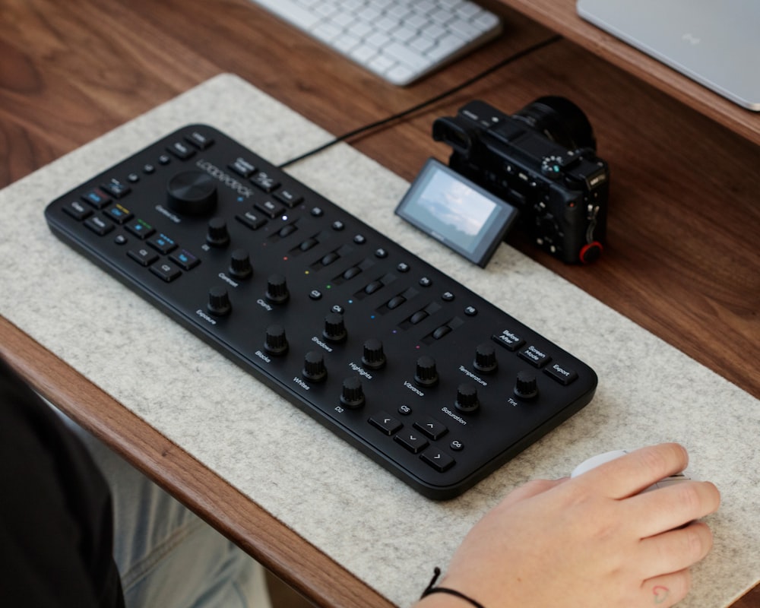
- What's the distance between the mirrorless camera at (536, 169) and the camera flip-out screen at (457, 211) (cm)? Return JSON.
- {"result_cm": 5.8}
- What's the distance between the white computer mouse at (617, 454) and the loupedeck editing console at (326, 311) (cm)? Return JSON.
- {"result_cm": 19.7}
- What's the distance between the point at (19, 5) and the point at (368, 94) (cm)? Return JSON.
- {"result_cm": 28.5}
